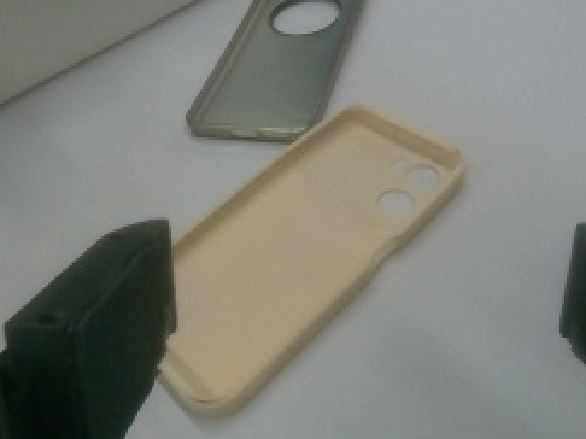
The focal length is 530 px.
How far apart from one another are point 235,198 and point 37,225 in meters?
0.111

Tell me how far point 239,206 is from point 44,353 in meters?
0.198

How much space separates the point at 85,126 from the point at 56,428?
0.297 meters

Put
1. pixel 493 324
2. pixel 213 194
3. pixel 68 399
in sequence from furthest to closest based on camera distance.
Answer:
pixel 213 194 → pixel 493 324 → pixel 68 399

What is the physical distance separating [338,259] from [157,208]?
103 mm

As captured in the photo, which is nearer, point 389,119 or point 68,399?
point 68,399

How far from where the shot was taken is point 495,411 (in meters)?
0.182

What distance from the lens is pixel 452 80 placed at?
300 millimetres

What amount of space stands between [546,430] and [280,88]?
233 millimetres

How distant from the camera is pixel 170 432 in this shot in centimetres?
20.0

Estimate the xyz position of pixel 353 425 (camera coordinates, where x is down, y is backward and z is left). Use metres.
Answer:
(0.074, -0.188, -0.022)

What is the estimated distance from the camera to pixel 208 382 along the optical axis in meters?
0.206

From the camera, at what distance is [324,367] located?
204mm

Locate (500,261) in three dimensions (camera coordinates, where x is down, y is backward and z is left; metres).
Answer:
(0.018, -0.220, -0.089)

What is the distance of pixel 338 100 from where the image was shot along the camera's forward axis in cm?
30.7

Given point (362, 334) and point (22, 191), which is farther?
point (22, 191)

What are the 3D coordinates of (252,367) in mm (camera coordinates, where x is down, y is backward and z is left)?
(58, -208, 16)

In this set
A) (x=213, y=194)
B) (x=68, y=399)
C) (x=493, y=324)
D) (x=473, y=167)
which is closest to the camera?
(x=68, y=399)

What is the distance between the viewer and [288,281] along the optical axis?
0.230 m

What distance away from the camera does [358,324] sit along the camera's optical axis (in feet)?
0.700

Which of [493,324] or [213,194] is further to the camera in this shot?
[213,194]

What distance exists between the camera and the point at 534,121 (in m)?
0.268

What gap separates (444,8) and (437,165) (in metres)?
0.152
